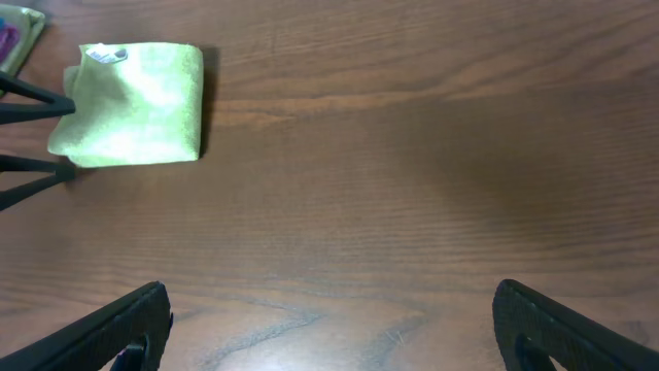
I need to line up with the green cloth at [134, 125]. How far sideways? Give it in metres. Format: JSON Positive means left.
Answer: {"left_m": 0.193}
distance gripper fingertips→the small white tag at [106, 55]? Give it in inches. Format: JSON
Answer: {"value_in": 15.0}
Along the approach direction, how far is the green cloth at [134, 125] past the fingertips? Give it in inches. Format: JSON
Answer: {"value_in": 9.9}
